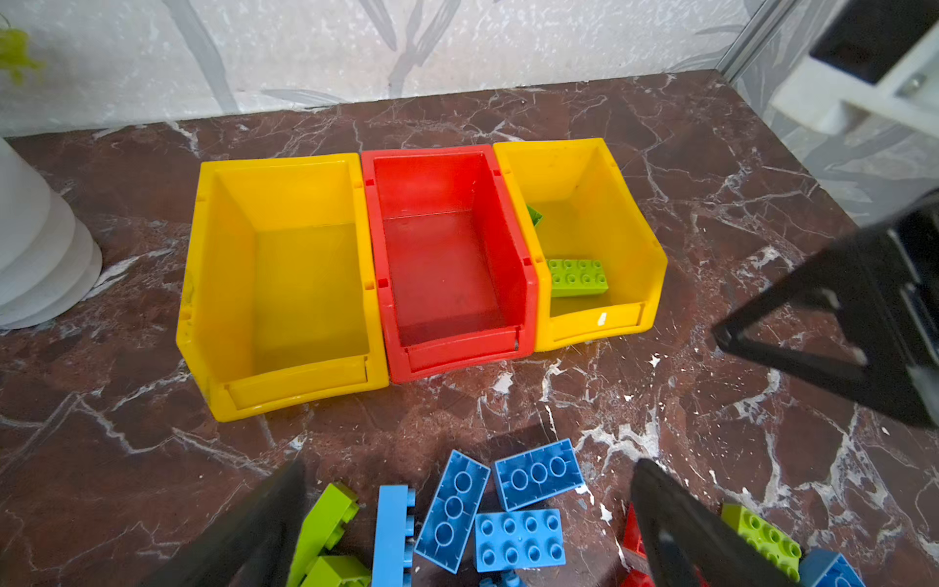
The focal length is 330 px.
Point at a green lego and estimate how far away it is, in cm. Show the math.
Location: (578, 278)
Edge pixels: (577, 259), (579, 295)
Span in the image = sqrt((579 - 577)^2 + (295 - 259)^2) = 36 px
Actual span ≈ 3.5 cm
Depth = focal length * actual span / span in the image = 330 * 3.5 / 36 = 32.1 cm
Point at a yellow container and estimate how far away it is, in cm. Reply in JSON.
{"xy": [279, 333], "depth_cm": 28.7}
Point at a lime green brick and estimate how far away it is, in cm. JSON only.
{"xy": [334, 510], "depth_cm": 21.6}
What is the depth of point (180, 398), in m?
0.258
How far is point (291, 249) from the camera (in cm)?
32.1
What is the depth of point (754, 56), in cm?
56.8
